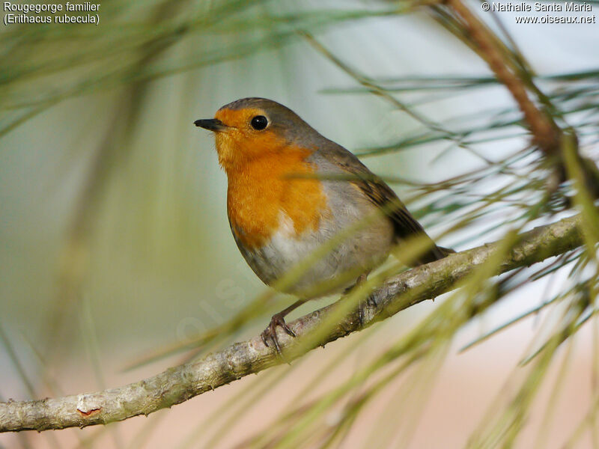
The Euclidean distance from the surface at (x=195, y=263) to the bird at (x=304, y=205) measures 57 millimeters.
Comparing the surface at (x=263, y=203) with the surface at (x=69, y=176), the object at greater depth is the surface at (x=263, y=203).
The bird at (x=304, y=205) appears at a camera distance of 394 millimeters.
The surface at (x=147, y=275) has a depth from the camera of 364 millimeters.
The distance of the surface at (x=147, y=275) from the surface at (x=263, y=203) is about 60 millimeters.
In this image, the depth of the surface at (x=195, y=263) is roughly 358 millimeters.
